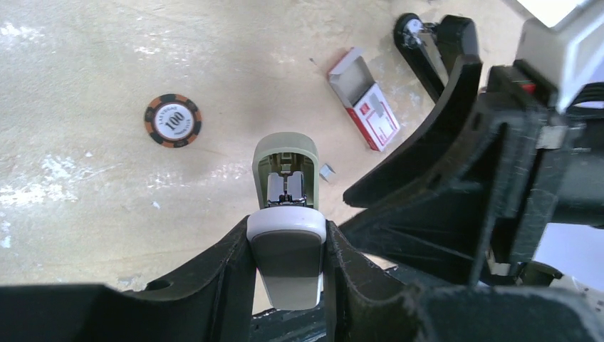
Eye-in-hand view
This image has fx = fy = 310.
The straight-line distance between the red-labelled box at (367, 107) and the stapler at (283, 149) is 20 centimetres.
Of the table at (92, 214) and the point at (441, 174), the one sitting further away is the table at (92, 214).
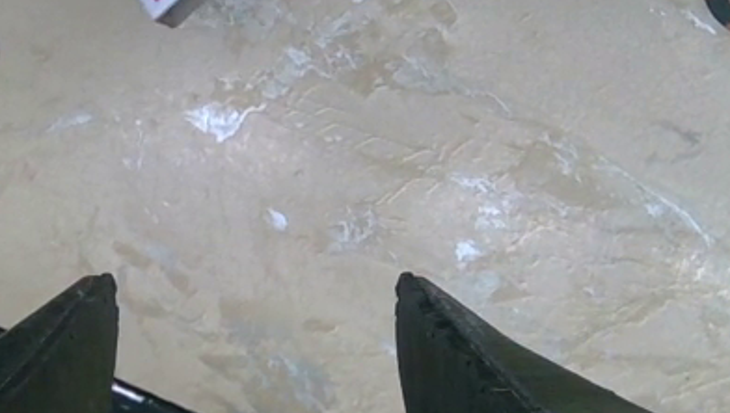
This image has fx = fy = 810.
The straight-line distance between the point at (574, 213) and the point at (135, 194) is 18 centimetres.
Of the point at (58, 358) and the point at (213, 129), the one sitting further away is the point at (213, 129).
